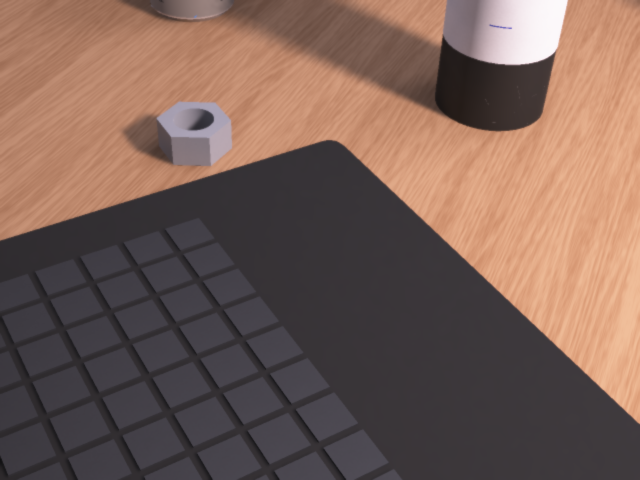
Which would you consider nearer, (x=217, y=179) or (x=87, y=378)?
(x=87, y=378)

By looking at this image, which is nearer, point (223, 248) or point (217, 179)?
point (223, 248)

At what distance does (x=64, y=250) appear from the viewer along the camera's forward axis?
0.387 meters

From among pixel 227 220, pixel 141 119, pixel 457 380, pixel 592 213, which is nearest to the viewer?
pixel 457 380

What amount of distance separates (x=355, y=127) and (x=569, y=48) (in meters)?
0.163

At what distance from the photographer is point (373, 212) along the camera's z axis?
1.356ft

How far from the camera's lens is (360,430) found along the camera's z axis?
0.318 metres

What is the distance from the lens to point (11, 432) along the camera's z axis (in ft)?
1.031

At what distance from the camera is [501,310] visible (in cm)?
36.8

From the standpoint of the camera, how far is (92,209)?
1.403 ft

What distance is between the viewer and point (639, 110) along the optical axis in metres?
0.510

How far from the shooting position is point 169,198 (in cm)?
41.6

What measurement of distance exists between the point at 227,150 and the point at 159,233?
0.085 m

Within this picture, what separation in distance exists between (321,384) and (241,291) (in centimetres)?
5.8

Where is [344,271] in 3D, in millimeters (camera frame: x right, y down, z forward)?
(10, 13, 382)

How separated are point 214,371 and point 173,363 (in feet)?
0.052

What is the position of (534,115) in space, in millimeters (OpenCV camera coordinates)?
(115, -67, 493)
